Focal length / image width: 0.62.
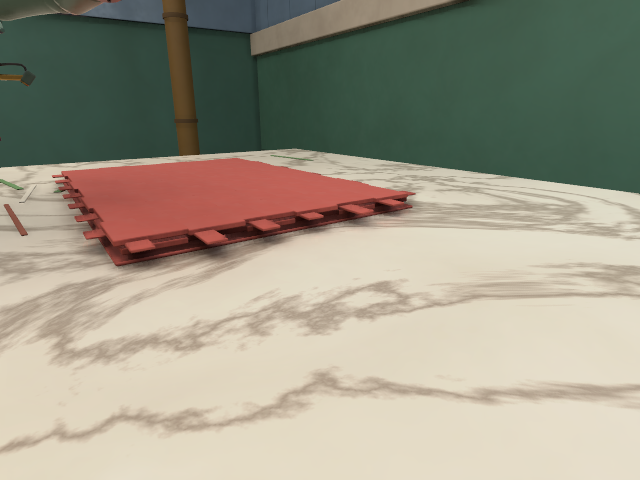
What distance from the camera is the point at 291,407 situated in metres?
0.227

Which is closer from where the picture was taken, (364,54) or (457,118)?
(457,118)

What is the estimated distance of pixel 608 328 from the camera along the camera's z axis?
306 mm

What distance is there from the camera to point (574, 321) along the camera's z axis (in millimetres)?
317

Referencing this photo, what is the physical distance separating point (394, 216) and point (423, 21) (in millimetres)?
1447

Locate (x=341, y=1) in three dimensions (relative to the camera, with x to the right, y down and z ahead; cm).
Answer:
(11.1, -122.8, 208.3)

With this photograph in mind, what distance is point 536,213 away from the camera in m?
0.649

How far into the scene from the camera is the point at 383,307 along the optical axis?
0.342 metres

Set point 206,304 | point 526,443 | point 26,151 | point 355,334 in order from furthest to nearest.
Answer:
1. point 26,151
2. point 206,304
3. point 355,334
4. point 526,443

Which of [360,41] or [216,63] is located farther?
[216,63]

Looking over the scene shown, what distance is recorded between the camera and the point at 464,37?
1581 mm

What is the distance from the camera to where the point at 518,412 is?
22.2 cm

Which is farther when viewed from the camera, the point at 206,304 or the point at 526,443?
the point at 206,304

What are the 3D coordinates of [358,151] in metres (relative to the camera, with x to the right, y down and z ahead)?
(0.213, -0.489, 2.233)

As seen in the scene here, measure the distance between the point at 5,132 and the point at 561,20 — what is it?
109.74 inches

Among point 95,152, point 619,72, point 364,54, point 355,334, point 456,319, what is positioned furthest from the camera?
point 95,152

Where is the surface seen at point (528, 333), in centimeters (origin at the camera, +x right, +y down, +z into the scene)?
(15.5, 6.9, 30.0)

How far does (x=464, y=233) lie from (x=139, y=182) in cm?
61.6

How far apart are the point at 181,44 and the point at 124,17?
2.598ft

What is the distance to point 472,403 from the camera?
229mm

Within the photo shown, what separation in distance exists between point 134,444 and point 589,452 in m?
0.223

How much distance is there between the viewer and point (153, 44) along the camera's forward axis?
2.640 meters

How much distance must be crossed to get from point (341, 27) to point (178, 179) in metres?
1.671
